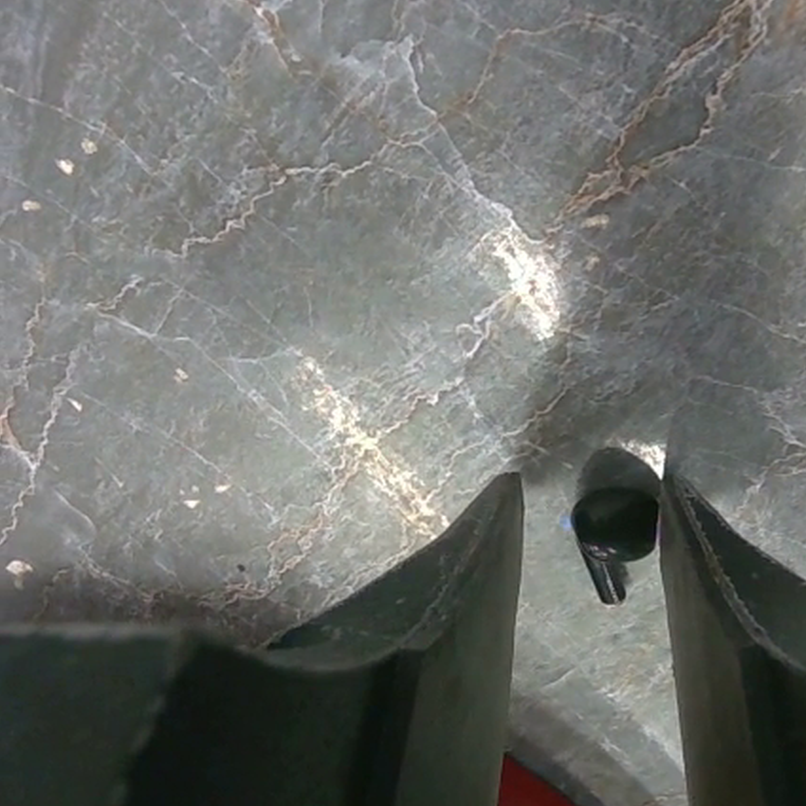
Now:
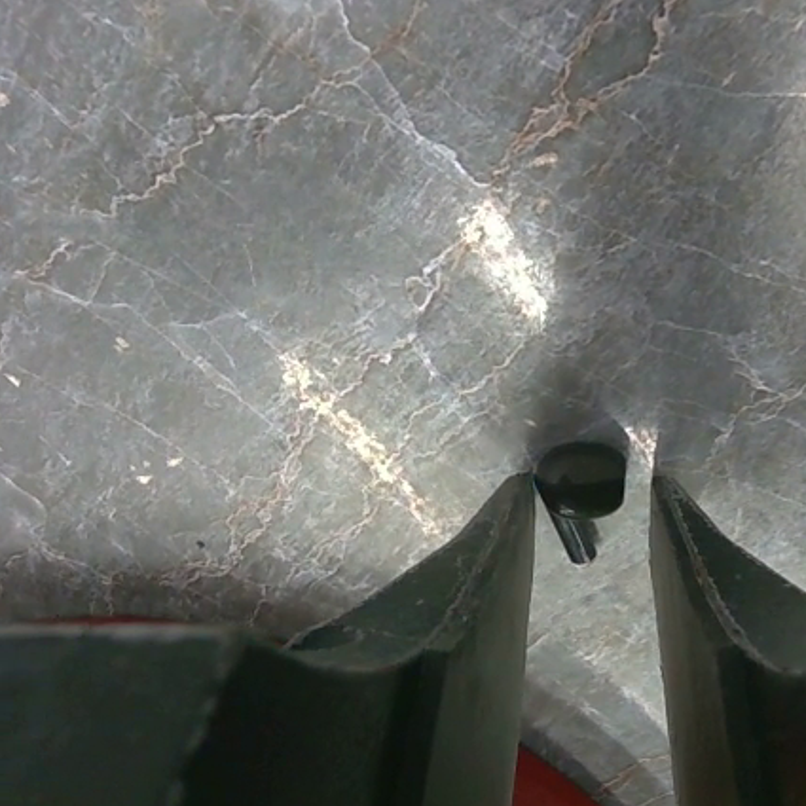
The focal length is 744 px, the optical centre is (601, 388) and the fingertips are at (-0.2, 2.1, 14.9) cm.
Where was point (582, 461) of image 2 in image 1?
[616, 505]
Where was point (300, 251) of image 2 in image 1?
[358, 296]
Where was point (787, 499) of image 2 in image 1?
out of view
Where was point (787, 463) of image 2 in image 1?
out of view
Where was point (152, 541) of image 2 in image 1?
[194, 562]
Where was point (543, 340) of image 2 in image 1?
[585, 388]
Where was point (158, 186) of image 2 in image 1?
[228, 231]
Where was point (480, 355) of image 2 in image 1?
[524, 400]
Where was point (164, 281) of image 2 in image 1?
[226, 318]
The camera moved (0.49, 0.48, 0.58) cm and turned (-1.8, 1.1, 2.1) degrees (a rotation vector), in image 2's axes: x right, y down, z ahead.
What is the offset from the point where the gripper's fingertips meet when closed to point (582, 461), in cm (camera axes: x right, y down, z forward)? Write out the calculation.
Same point in image 1: (616, 505)
Lens distortion: small
With the camera's turn undone = (616, 505) rotated by (1.8, -1.1, -2.1) degrees = (606, 481)
Disparity in x = 606 - 582 = 24 px
Pixels from centre = 606 - 601 = 5 px
Depth = (focal length * move right - pixels from centre * move ahead) / disparity = (744 * 0.49 - 5 * 0.58) / 24 = (364.56 - 2.9) / 24 = 361.66 / 24 = 15.1 cm
Right of the camera = (x - centre x) * depth / focal length = (582 - 601) * 15.1 / 744 = -0.4 cm
Down from the camera = (y - centre y) * depth / focal length = (461 - 388) * 15.1 / 744 = 1.5 cm
Offset = (right, down, depth) - fingertips = (-0.4, 1.5, 15.1) - (-0.2, 2.1, 14.9) = (-0.2, -0.6, 0.2) cm
Between the fingers? maybe
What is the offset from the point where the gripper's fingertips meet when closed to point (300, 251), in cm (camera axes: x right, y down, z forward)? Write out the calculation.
Same point in image 1: (358, 296)
Lens distortion: small
With the camera's turn undone = (358, 296) rotated by (1.8, -1.1, -2.1) degrees = (337, 281)
Disparity in x = 337 - 300 = 37 px
Pixels from centre = 337 - 601 = -264 px
Depth = (focal length * move right - pixels from centre * move ahead) / disparity = (744 * 0.49 - (-264) * 0.58) / 37 = (364.56 - (-153.12)) / 37 = 517.68 / 37 = 14.0 cm
Right of the camera = (x - centre x) * depth / focal length = (300 - 601) * 14.0 / 744 = -5.7 cm
Down from the camera = (y - centre y) * depth / focal length = (251 - 388) * 14.0 / 744 = -2.6 cm
Offset = (right, down, depth) - fingertips = (-5.7, -2.6, 14.0) - (-0.2, 2.1, 14.9) = (-5.5, -4.7, -0.9) cm
Between the fingers? no
